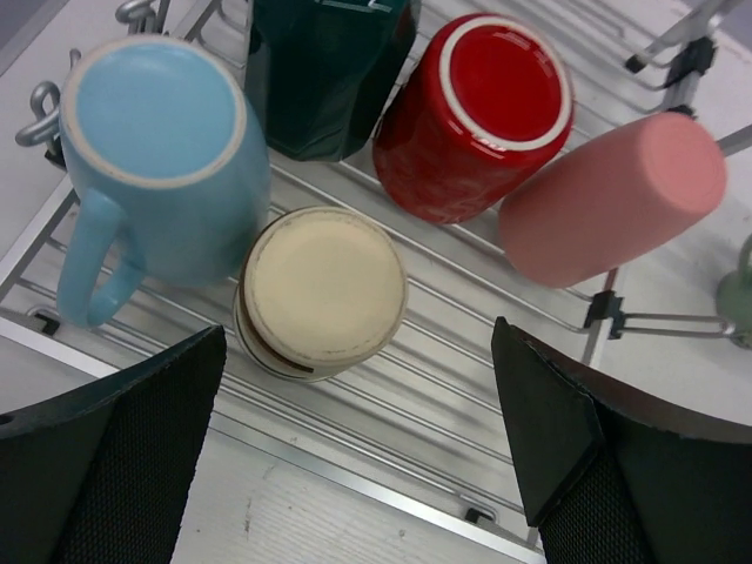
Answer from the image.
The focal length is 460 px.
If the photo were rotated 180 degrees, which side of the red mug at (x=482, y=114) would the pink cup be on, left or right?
left
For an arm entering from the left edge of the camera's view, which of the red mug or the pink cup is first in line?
the red mug
